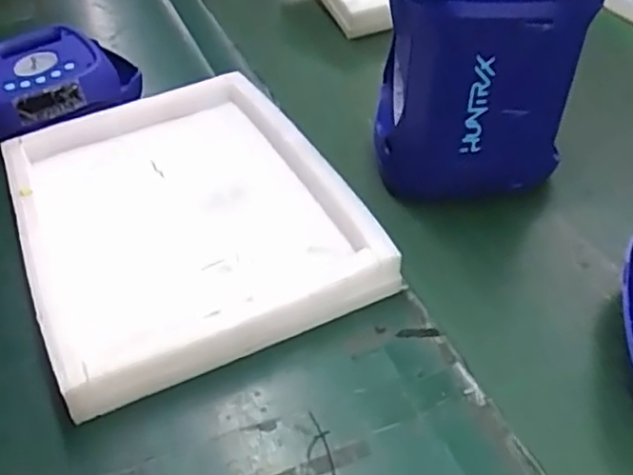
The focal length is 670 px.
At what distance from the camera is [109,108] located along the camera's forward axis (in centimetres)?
72.2

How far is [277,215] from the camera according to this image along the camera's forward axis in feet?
2.020

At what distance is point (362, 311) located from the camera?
0.569 metres

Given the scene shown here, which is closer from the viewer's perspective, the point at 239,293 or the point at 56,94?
the point at 239,293

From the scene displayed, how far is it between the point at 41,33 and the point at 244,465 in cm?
59.1

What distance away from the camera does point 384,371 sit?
52.5cm

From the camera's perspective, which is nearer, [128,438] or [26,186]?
[128,438]

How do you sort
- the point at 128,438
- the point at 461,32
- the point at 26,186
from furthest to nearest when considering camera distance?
the point at 26,186
the point at 461,32
the point at 128,438

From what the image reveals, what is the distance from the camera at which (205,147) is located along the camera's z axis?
695 millimetres

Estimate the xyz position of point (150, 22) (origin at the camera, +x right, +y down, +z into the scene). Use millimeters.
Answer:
(-253, -329, 980)

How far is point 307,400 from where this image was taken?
509mm

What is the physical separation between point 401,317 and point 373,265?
0.050 m

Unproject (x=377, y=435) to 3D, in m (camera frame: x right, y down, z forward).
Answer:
(0.042, 0.138, 0.488)

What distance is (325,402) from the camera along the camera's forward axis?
507 mm

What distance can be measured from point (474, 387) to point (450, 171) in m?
0.219

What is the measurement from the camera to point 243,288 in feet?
1.773

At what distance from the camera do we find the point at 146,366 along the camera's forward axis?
48.7 cm

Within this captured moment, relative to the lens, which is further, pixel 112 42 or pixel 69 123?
pixel 112 42

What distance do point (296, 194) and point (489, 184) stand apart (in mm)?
193

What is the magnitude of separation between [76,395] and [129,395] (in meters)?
0.042

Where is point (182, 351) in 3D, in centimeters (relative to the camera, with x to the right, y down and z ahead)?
(-10.0, 8.4, 49.4)

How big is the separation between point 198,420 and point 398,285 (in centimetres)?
19.9

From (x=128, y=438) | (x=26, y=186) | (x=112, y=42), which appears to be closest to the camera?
(x=128, y=438)
